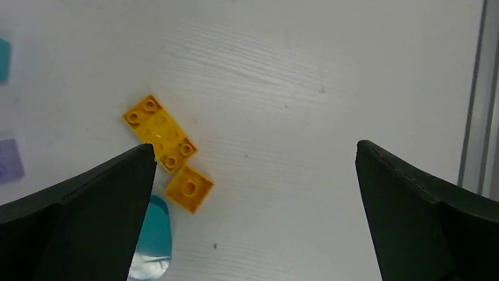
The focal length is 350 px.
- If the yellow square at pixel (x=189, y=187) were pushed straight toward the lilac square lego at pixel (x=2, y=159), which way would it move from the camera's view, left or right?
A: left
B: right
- A
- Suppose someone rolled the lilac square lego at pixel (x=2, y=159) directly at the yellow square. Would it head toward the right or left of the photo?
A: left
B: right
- B
